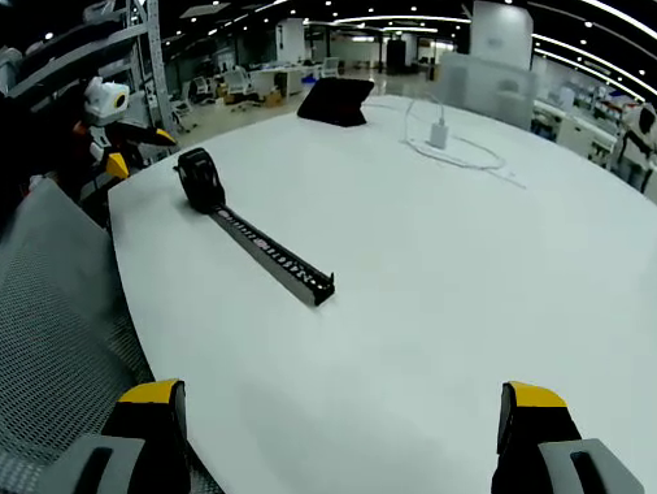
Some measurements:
range to the upturned end hook at (318,287): 240 millimeters
the point at (553,245) distance from viewpoint: 283 millimeters
real distance the point at (272,200) to the upturned end hook at (318,287): 176 millimeters
front-most of the point at (333,64), the point at (456,298): The point at (456,298)
camera-to-point at (448,282) distance: 249 millimeters
